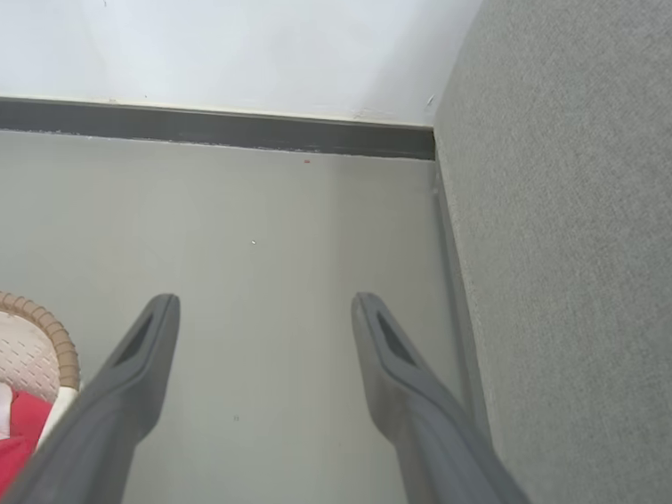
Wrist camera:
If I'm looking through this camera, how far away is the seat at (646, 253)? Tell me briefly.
About 17.9 cm from the camera.
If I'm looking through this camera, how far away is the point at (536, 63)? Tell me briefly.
Maybe 28.4 cm.
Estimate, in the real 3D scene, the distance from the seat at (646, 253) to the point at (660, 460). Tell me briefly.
Looks like 7.7 cm.
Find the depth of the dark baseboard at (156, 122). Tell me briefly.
52.0 cm, roughly.
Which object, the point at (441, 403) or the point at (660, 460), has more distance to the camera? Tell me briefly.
The point at (660, 460), by depth.
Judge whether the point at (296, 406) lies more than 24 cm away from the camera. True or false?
True.
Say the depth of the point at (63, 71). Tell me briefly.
Around 47.2 cm.
